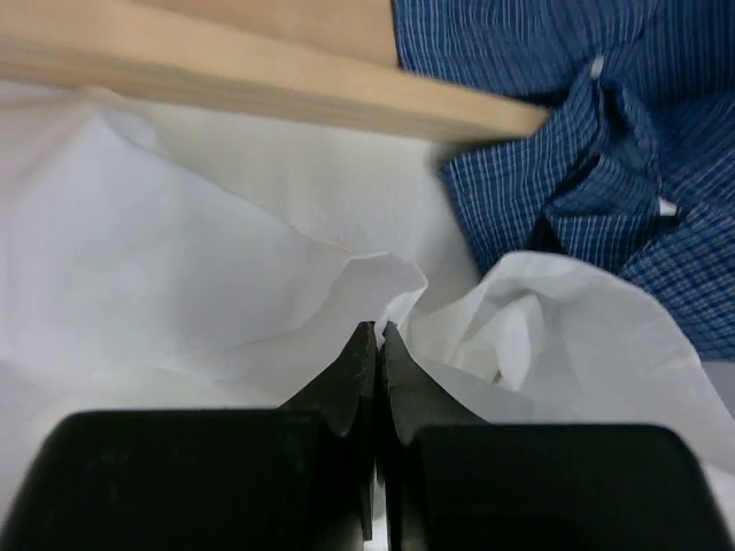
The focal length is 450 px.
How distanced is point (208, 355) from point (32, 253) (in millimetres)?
76

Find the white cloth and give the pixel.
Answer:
(396,293)

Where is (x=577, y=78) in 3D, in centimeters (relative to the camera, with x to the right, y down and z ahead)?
(13.2, -12.8, 28.8)

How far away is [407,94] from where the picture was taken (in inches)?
7.71

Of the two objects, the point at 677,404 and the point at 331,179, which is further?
the point at 677,404

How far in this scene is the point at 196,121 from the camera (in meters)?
0.188

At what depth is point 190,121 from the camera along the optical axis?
0.186 m

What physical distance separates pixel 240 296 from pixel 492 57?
216 mm

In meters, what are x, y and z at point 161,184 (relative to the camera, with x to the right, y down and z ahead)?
(-0.083, -0.036, 0.174)

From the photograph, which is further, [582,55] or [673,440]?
[582,55]

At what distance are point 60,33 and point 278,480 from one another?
13.8 centimetres

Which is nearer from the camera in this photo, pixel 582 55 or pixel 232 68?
pixel 232 68

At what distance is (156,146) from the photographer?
17.6cm

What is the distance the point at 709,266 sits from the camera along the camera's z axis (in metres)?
0.255

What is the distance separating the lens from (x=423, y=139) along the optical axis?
0.274m

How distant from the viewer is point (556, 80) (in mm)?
289

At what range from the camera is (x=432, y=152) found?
281 mm

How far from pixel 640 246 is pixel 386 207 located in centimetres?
16.5
